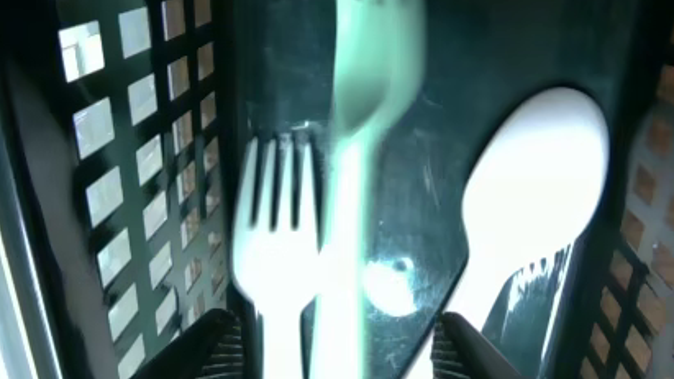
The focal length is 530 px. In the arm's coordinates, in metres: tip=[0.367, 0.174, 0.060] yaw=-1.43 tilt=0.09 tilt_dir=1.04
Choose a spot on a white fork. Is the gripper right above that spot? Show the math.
White fork: at (274, 250)
Going straight down, the gripper lands at: (349, 201)
Gap right in the picture: about -0.022 m
Gap up in the picture: about -0.015 m
Picture right, in the arm's axes = (cos(yaw), sin(yaw)) = (cos(-1.43), sin(-1.43)) = (0.140, -0.990)
Picture up, in the arm's axes = (-sin(yaw), cos(yaw)) = (0.990, 0.140)
Move = gap right * picture right + gap up * picture up = -0.022 * (0.140, -0.990) + (-0.015) * (0.990, 0.140) = (-0.018, 0.020) m
Target = tip + move = (0.367, 0.174) + (-0.018, 0.020) = (0.349, 0.194) m
Distance to move = sqrt((-0.018)^2 + 0.020^2) = 0.027 m
Lined up (within 0.02 m)? 0.027 >= 0.02, so no
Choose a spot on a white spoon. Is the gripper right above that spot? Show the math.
White spoon: at (540, 173)
Going straight down, the gripper lands at: (349, 201)
Gap right in the picture: about 0.051 m
Gap up in the picture: about 0.011 m
Picture right, in the arm's axes = (cos(yaw), sin(yaw)) = (cos(-1.43), sin(-1.43)) = (0.140, -0.990)
Picture up, in the arm's axes = (-sin(yaw), cos(yaw)) = (0.990, 0.140)
Move = gap right * picture right + gap up * picture up = 0.051 * (0.140, -0.990) + 0.011 * (0.990, 0.140) = (0.018, -0.049) m
Target = tip + move = (0.367, 0.174) + (0.018, -0.049) = (0.385, 0.125) m
Distance to move = sqrt(0.018^2 + (-0.049)^2) = 0.052 m
Lined up (within 0.02 m)? 0.052 >= 0.02, so no
